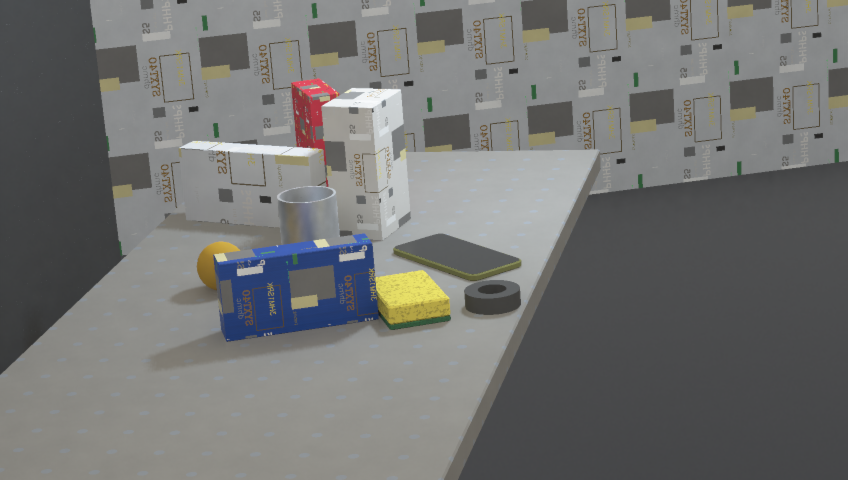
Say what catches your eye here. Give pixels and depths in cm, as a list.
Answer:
- box [296, 287]: 229.8 cm

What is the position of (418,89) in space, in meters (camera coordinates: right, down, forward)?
(-0.014, -0.397, 5.604)

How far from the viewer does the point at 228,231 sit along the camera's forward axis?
8.812 ft

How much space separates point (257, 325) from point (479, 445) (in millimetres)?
1950

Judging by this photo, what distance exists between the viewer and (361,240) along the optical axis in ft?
7.596

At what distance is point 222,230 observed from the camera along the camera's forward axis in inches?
105.98

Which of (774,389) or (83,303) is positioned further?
(774,389)

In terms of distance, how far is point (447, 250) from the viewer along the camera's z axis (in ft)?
8.270

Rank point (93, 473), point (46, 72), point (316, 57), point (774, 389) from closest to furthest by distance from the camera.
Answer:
point (93, 473) < point (46, 72) < point (774, 389) < point (316, 57)

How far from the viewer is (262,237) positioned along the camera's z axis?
8.698 ft

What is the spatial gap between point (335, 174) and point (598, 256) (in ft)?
8.966

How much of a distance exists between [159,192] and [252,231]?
9.519ft

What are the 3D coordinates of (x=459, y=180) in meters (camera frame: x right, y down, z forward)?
(0.047, -0.079, 2.832)

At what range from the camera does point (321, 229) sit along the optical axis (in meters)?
2.503

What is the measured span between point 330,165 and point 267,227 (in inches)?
5.74

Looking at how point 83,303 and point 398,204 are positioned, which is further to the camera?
point 398,204

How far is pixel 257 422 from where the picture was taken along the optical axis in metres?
2.073

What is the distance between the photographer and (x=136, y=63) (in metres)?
5.430
